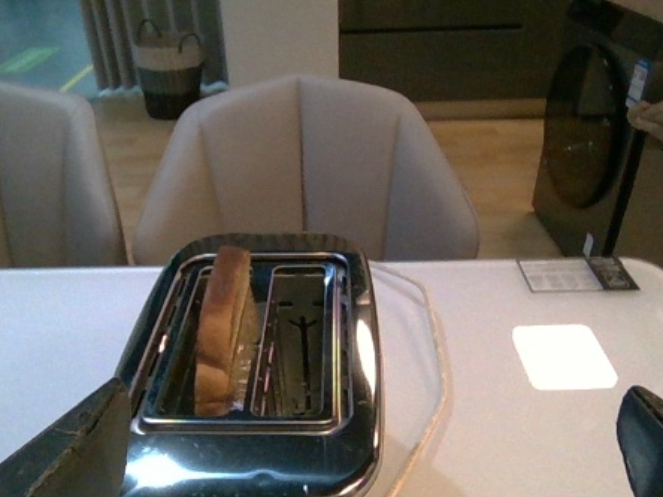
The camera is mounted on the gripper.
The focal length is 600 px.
Farther one, pixel column 378, row 96 or pixel column 208, row 399?
a. pixel column 378, row 96
b. pixel column 208, row 399
a. pixel column 378, row 96
Please report the distance between the lens and pixel column 153, row 378.
a. 332 mm
b. 53 mm
c. 97 mm
d. 180 mm
a. 332 mm
Which lies at a shorter distance from the camera: pixel column 64, row 496 or pixel column 406, row 344?
a. pixel column 406, row 344
b. pixel column 64, row 496
b. pixel column 64, row 496
Is distance camera to pixel column 390, row 326 smaller than 500 mm?
a. Yes
b. No
b. No
